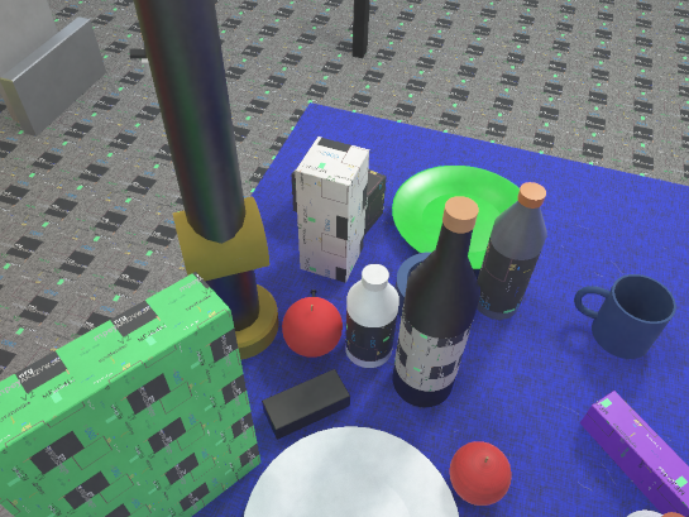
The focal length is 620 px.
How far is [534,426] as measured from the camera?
73.2 cm

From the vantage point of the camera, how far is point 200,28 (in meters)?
0.492

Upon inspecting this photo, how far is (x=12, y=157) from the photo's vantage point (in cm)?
233.6

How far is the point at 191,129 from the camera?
55.0cm

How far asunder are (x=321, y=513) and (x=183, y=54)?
47.6cm

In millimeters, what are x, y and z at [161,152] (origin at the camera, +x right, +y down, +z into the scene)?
(-700, -406, 2375)

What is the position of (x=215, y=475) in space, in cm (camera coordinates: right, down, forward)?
(-13.2, 22.4, 63.8)

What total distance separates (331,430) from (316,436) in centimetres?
1.9

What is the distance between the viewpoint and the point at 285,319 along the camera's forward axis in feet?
2.509

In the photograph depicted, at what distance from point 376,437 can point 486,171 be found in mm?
500

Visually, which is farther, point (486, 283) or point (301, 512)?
point (486, 283)

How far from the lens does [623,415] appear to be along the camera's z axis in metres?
0.693

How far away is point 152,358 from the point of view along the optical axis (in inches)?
17.70

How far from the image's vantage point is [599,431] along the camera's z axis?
2.318 feet

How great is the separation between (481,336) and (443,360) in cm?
16.6

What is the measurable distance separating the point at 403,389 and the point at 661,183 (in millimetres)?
618

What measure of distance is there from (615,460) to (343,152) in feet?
1.600

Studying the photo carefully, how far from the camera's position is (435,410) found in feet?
2.442

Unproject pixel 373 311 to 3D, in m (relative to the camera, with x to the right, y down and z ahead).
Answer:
(0.033, 0.060, 0.699)
